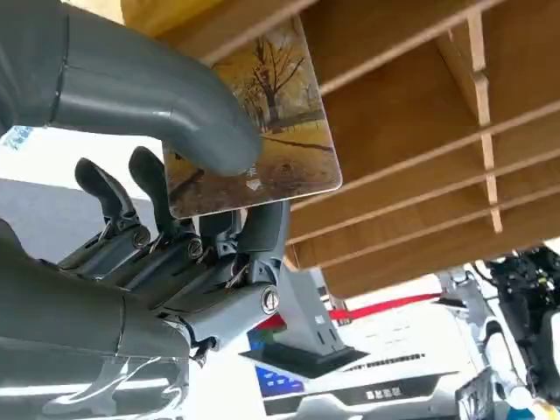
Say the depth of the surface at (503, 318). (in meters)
1.886 meters.
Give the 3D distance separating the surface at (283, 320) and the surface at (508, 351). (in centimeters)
105.0 centimeters.
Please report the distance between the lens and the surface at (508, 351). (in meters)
1.739 meters.
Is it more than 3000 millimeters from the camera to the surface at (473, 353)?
Yes.
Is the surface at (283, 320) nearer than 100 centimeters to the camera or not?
No.
